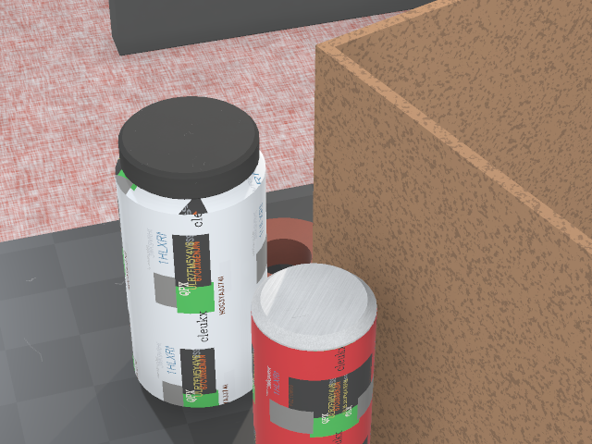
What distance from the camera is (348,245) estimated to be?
617 mm

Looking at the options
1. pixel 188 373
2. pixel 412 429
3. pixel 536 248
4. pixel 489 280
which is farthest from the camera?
pixel 188 373

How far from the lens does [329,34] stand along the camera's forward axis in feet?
8.719

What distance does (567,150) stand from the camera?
715 millimetres

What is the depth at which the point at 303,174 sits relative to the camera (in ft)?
7.594

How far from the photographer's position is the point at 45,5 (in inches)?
107.89

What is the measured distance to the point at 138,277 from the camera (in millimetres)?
670

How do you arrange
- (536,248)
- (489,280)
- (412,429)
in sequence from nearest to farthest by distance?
1. (536,248)
2. (489,280)
3. (412,429)

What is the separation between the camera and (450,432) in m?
0.600

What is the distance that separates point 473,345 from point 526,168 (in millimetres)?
168

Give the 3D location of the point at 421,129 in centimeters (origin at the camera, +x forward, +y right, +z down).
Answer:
(53.4, 4.8, -3.5)

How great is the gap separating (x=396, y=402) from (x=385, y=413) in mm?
15

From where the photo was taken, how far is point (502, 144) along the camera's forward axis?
68.0 cm

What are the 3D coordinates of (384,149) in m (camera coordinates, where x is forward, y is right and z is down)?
(0.562, 0.036, -0.029)

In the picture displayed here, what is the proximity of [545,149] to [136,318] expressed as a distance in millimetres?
221

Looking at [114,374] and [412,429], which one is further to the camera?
[114,374]

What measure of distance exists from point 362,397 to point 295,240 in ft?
0.682

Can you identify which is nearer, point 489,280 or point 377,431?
point 489,280

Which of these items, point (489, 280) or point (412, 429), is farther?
point (412, 429)

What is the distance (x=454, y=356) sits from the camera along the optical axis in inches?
22.62

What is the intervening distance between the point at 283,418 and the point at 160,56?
6.728ft

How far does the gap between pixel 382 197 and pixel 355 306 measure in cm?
4.7

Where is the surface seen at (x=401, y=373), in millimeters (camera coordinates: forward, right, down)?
(618, 47, 67)
